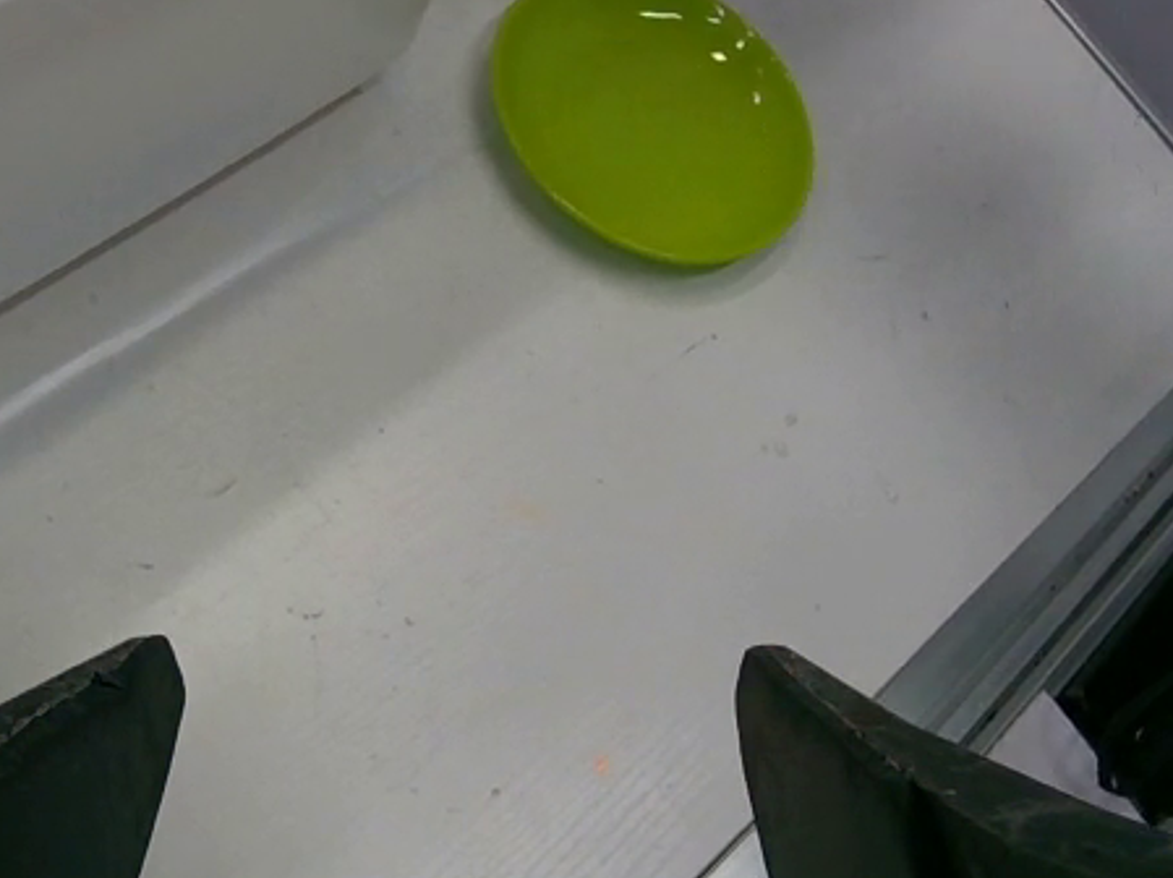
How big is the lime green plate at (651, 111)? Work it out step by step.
Physical size ≈ 15.1 cm
Opposite edges: (516, 4), (790, 222)
Size in the image = √((790 - 516)² + (222 - 4)²) = 350 px
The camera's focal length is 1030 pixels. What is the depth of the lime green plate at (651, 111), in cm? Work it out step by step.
Distance from the camera = focal length × physical size / size in the image = 1030 × 15.1 / 350 = 44.4 cm
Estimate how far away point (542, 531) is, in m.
0.39
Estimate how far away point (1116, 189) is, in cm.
54.6
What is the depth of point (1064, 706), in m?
0.43
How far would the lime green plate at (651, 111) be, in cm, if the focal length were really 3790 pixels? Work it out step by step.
Distance from the camera = focal length × physical size / size in the image = 3790 × 15.1 / 350 = 163.5 cm
